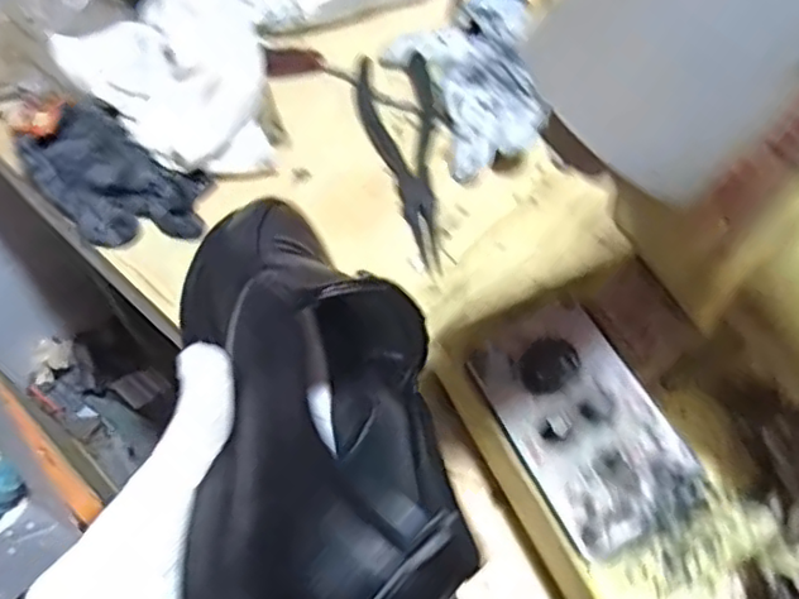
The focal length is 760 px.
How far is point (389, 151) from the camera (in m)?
0.54
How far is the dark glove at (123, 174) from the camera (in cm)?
52.1
